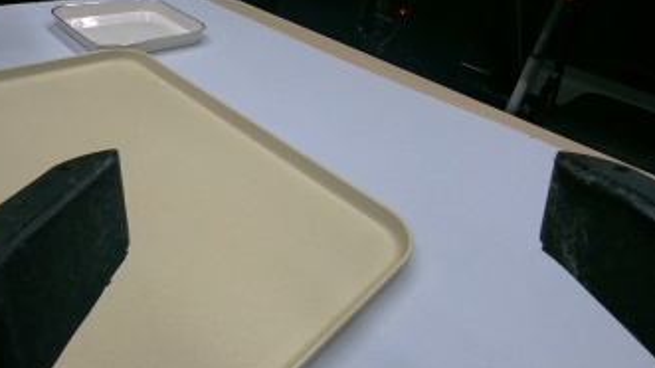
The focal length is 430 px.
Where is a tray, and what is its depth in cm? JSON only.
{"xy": [137, 24], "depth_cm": 57.9}
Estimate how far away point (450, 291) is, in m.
0.263
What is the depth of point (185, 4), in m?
0.682
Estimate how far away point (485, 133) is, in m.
0.445
